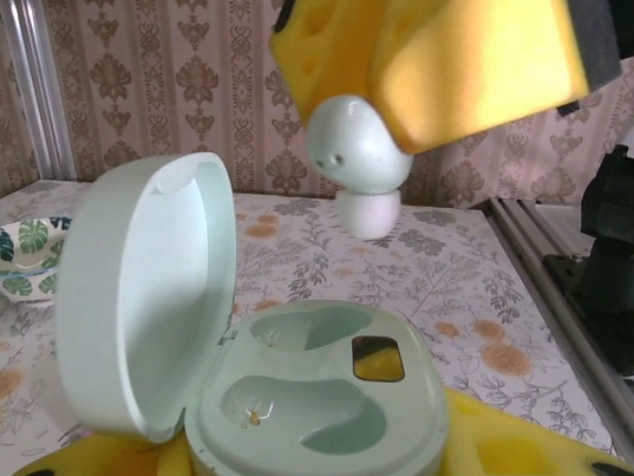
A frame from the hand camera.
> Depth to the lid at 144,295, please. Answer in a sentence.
Relative to the camera, the lid at 144,295 sits at a depth of 0.067 metres.
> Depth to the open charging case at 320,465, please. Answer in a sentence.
Relative to the camera, the open charging case at 320,465 sits at a depth of 0.054 metres.
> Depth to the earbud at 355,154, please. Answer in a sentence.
Relative to the camera, the earbud at 355,154 sits at a depth of 0.074 metres.
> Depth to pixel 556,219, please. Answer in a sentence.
Relative to the camera, pixel 556,219 sits at a depth of 0.664 metres.
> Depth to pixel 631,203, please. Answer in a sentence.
Relative to the camera, pixel 631,203 sits at a depth of 0.378 metres.
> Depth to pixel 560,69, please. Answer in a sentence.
Relative to the camera, pixel 560,69 sits at a depth of 0.079 metres.
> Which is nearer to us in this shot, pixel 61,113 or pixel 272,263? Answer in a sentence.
Between pixel 61,113 and pixel 272,263, the one more in the foreground is pixel 272,263.
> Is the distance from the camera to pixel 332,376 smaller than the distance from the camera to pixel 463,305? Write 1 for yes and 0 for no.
1
